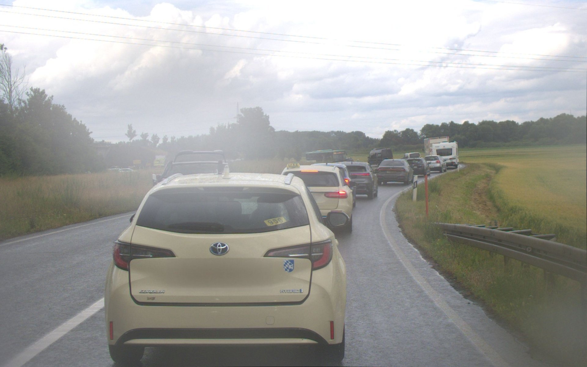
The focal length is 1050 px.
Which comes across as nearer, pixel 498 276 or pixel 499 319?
pixel 499 319

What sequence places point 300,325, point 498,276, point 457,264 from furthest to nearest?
1. point 457,264
2. point 498,276
3. point 300,325

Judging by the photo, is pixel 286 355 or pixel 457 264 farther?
pixel 457 264

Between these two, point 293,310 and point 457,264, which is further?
point 457,264

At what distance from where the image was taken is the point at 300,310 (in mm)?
6810

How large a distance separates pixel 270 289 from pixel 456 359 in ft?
7.52

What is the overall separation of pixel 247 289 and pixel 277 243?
14.5 inches

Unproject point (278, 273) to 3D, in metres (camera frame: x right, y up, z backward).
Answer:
(-0.09, -0.61, -6.85)

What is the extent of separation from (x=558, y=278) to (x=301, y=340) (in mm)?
4510

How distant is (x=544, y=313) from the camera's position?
944 centimetres

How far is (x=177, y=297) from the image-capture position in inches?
269

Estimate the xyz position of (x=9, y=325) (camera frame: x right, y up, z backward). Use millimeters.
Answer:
(-2670, -1365, -9906)

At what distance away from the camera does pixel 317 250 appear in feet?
22.8

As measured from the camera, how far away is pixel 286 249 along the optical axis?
6.91 m

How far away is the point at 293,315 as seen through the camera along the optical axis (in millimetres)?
6803

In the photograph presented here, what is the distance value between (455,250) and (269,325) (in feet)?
32.8

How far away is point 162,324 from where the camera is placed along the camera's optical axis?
22.3 feet

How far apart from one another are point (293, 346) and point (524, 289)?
5.40 meters

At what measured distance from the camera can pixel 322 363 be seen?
7196mm

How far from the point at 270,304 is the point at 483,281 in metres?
6.43

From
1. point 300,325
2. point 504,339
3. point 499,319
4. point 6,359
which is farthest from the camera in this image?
point 499,319

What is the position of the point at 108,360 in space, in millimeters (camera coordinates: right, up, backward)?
(-1201, -1178, -6877)

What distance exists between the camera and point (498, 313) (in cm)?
1063
